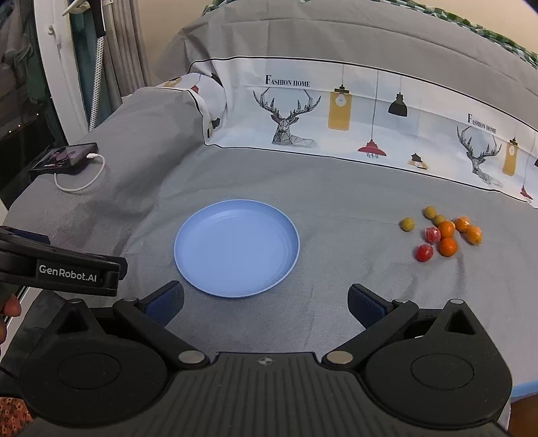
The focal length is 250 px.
Suppose the yellow-green fruit @ (408,223) stays put and the phone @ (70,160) gets nudged toward it. Seen from the camera, does the phone slide left or right? right
If a robot asked for the leftmost of the yellow-green fruit @ (408,223) and the phone picked the yellow-green fruit @ (408,223), did it make a mistake? yes
